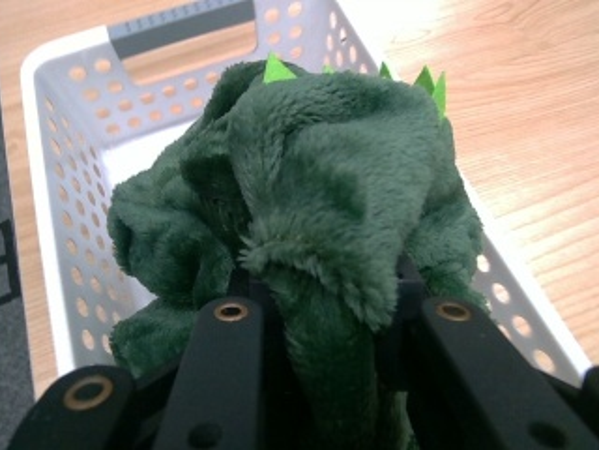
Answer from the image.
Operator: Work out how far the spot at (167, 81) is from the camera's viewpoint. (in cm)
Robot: Somewhere near 23.9 centimeters.
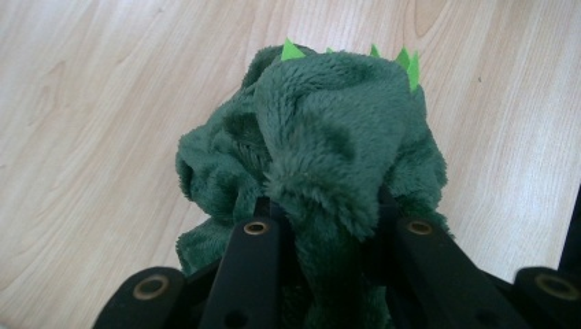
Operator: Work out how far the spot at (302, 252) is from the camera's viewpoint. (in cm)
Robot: Somewhere near 7.5 centimeters.
